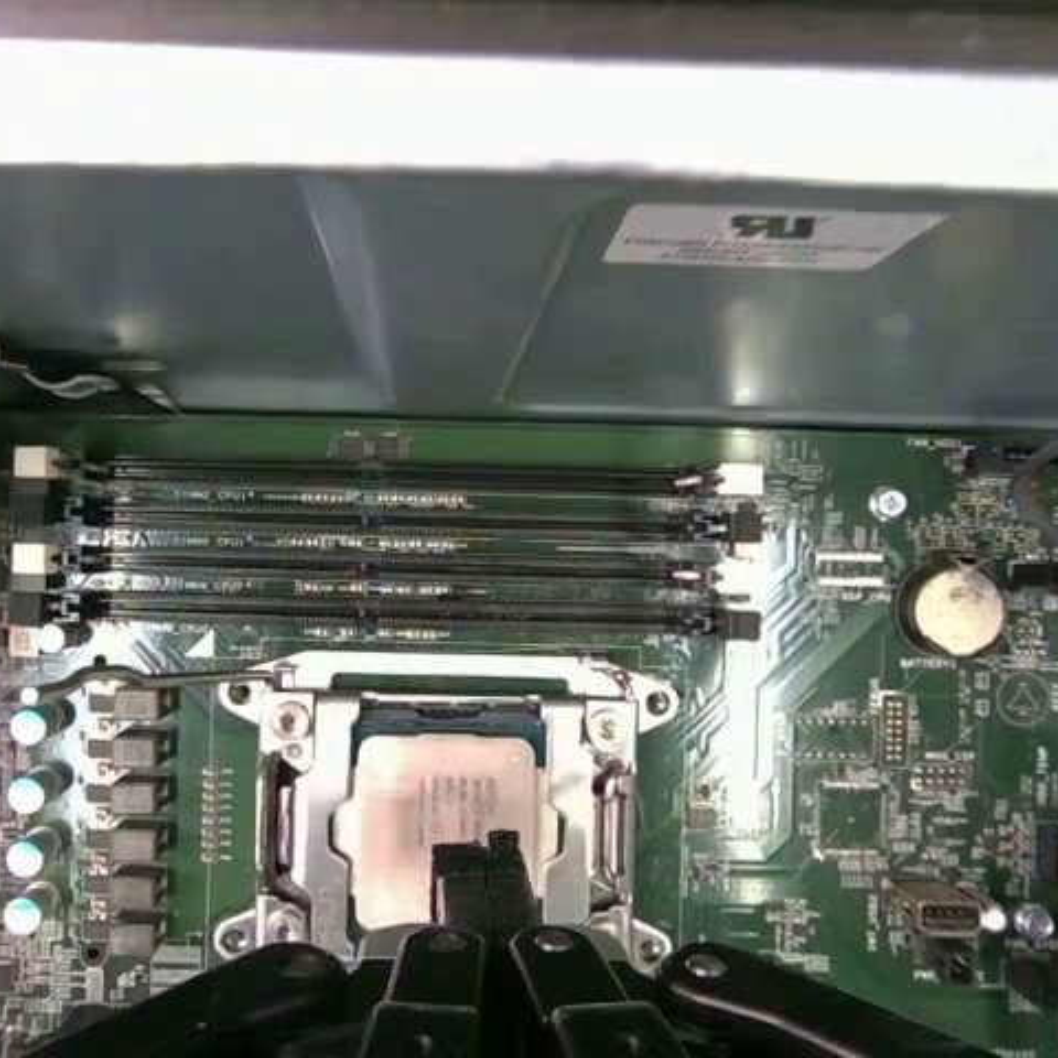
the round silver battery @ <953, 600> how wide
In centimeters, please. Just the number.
2.4

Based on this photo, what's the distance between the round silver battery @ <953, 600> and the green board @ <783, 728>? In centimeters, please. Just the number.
4.7

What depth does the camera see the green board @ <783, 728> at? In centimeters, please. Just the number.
19.8

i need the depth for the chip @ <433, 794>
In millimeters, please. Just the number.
189

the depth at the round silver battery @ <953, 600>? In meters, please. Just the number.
0.193

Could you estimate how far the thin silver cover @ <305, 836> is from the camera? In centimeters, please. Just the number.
19.0

